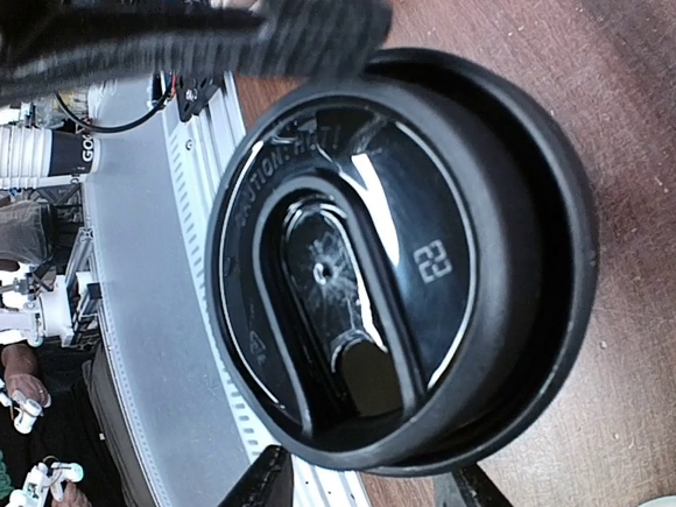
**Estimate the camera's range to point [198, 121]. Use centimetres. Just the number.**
34

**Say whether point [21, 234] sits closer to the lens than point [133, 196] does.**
No

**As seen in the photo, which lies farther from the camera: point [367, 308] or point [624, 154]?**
point [624, 154]

